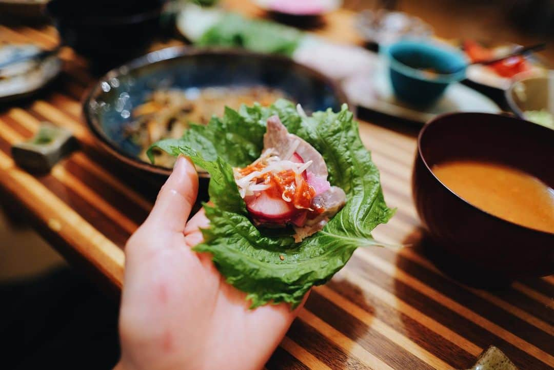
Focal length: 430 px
What's the camera depth reading for the leaf wrap?
24.0 centimeters
Depth-wise, pixel column 364, row 268 or pixel column 550, row 85: which comes first?
pixel column 364, row 268
What's the camera depth reading for the glazed blue plate at column 189, row 76?
40.3 centimeters
